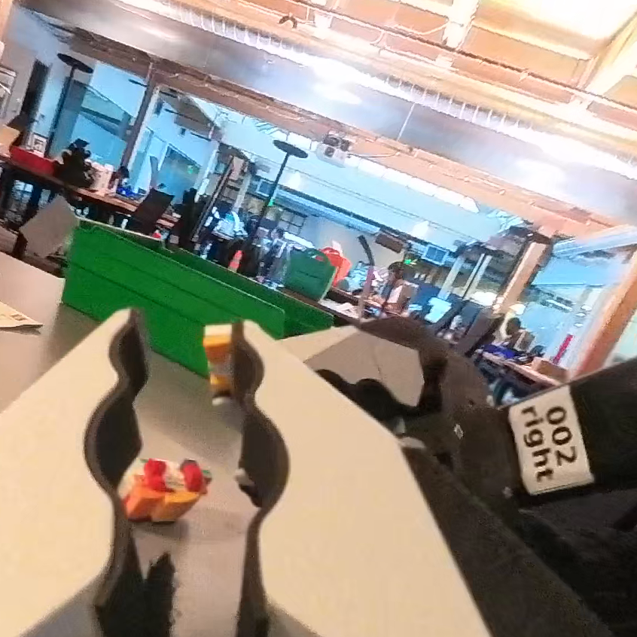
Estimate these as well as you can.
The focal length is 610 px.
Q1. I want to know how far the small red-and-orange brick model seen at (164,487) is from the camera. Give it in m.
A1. ~0.296 metres

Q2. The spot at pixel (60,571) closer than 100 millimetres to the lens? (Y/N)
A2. Y

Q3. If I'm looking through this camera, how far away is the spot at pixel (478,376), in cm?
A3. ~28.6 centimetres

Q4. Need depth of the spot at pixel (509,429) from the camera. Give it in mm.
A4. ~286 millimetres

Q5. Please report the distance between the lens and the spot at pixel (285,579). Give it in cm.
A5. ~7.1 centimetres

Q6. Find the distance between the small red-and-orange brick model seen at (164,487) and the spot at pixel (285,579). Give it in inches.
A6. ~9.6 inches

